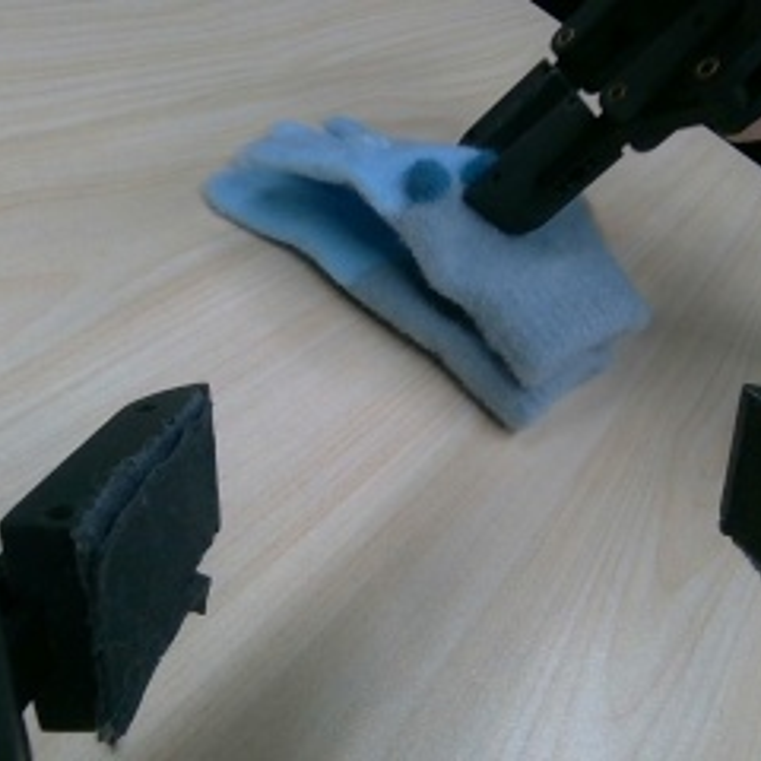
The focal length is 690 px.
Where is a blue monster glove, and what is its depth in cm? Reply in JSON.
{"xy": [518, 305], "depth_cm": 18.9}
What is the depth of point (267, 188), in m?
0.213
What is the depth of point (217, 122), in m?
0.239
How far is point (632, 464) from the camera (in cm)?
21.2
